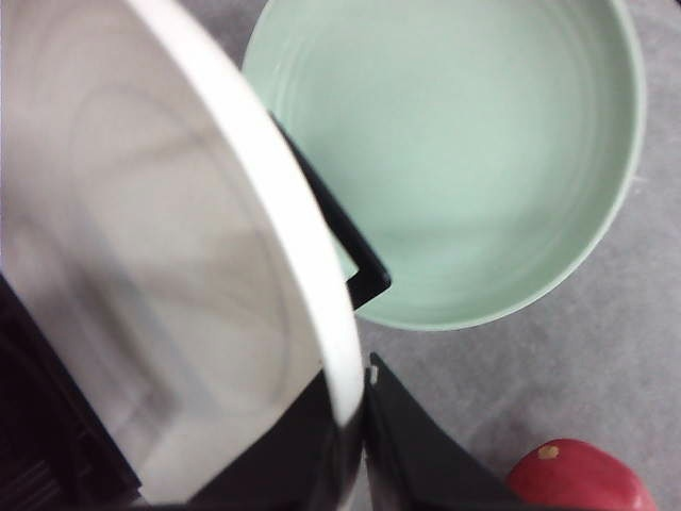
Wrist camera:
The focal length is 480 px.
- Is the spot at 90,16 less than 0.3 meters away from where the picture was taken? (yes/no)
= Yes
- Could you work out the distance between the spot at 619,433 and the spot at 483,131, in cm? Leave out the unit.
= 25.2
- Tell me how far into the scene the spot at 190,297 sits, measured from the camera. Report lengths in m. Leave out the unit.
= 0.159
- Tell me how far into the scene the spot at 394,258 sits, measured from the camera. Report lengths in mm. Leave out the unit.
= 277
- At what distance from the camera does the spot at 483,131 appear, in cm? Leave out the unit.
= 24.8
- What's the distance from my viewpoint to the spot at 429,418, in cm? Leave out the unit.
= 9.3
